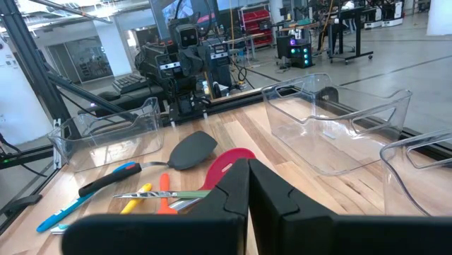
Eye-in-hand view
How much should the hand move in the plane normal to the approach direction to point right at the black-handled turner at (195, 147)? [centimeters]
left 8.1cm, down 16.4cm
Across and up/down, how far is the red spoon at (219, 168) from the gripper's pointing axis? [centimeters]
left 2.4cm, down 15.2cm
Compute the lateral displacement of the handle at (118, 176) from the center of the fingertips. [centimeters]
left 22.6cm
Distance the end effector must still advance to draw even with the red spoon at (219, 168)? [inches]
10.0in
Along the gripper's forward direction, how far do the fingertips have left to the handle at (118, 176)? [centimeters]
29.4cm
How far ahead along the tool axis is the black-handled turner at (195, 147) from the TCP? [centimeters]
36.6cm
